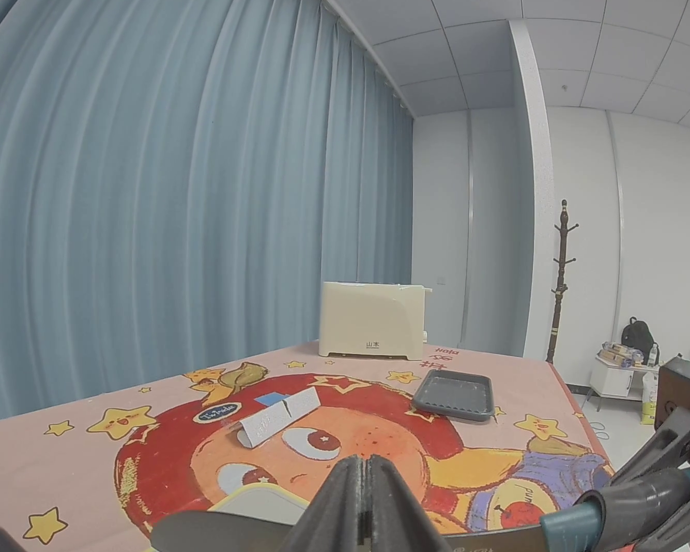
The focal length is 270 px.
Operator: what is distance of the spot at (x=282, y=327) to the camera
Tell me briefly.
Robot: Roughly 1.31 meters.
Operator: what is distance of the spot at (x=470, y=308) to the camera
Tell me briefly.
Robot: Its depth is about 2.57 meters.
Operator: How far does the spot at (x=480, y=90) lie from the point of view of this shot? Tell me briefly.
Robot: Around 2.31 meters.
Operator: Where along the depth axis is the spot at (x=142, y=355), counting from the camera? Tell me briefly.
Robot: Looks like 0.73 meters.
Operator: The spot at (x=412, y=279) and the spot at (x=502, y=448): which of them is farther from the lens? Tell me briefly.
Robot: It's the spot at (x=412, y=279).
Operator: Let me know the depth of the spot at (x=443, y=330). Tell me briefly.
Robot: Around 2.69 meters.
